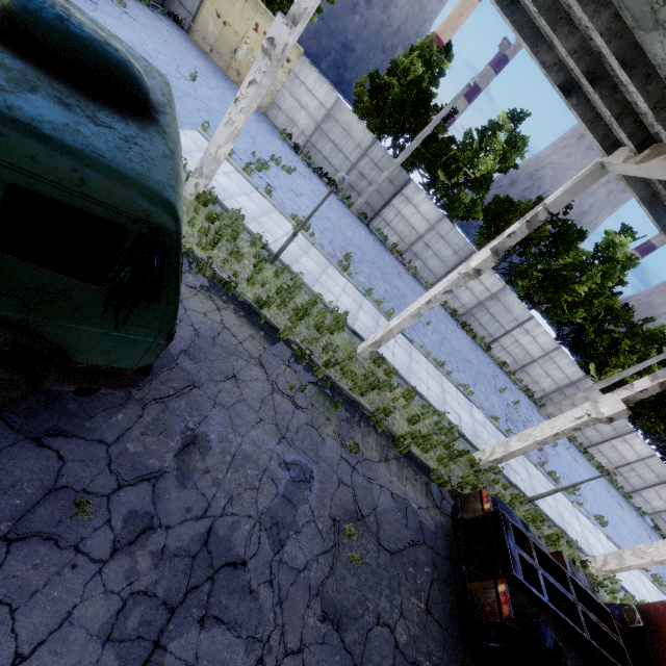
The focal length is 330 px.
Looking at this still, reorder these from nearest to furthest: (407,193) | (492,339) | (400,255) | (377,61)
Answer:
(407,193), (400,255), (492,339), (377,61)

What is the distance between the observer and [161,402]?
551cm

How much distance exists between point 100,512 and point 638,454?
113 ft

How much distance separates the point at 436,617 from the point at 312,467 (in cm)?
390

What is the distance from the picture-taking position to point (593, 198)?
238 feet

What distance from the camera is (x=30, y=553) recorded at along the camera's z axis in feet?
11.7

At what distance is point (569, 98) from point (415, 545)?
33.2 ft

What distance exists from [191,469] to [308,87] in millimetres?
21233

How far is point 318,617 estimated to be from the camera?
205 inches

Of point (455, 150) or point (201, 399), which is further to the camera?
point (455, 150)

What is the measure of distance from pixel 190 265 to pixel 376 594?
25.8ft

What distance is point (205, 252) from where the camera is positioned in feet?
28.1

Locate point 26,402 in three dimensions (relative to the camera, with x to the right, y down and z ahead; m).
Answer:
(-3.88, 0.88, 4.22)

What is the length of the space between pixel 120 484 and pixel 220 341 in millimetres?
3285

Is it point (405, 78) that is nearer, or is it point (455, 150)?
point (455, 150)

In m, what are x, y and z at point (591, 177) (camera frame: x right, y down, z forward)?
(5.70, -3.43, 7.34)

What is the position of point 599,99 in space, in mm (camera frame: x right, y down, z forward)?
(4769, -4174, 5949)

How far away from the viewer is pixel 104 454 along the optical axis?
4543mm

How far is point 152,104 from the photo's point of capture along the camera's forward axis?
10.9 ft

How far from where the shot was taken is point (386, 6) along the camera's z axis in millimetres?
64938

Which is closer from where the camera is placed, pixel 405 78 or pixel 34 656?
pixel 34 656

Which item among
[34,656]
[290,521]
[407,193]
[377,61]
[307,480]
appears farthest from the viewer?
[377,61]

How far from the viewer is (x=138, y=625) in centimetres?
381
